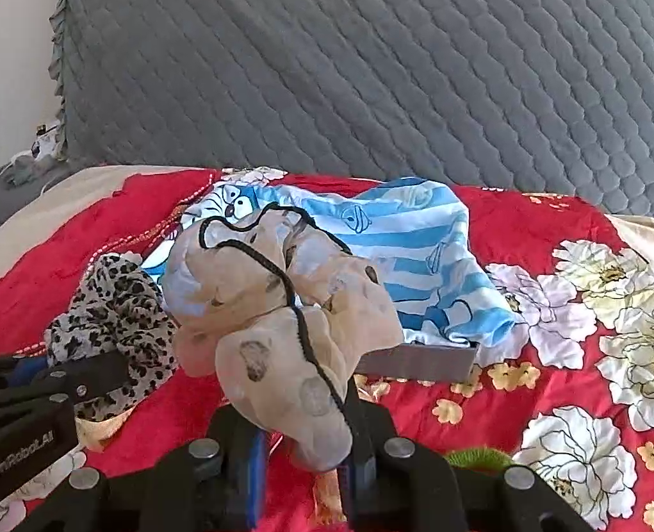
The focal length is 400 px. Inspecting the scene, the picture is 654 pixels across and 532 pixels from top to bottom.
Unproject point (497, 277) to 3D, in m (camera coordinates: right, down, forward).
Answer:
(0.180, 0.012, 0.389)

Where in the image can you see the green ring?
(477, 458)

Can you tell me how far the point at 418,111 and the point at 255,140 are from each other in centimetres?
29.7

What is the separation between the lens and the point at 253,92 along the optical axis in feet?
2.141

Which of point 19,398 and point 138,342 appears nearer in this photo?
point 19,398

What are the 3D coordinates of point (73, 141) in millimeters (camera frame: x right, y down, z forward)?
(-582, -291, 740)

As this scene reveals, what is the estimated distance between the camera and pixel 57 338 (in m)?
0.156

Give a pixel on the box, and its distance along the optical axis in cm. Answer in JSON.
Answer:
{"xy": [423, 360], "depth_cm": 28.0}

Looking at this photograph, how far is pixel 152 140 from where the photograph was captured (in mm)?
711

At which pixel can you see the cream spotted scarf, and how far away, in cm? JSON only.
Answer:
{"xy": [281, 309], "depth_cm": 9.7}

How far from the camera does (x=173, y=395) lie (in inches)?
10.96

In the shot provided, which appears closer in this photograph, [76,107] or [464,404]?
[464,404]

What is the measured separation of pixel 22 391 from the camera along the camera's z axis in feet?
0.343

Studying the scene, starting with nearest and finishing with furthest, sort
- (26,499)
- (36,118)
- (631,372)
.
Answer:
(26,499)
(631,372)
(36,118)

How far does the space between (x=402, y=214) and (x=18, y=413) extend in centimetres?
40.4

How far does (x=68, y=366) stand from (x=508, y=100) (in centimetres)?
70.2

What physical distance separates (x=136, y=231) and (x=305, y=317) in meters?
0.458

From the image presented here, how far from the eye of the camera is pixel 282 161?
0.699 m

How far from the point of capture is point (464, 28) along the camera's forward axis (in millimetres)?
550

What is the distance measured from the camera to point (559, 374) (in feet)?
0.863
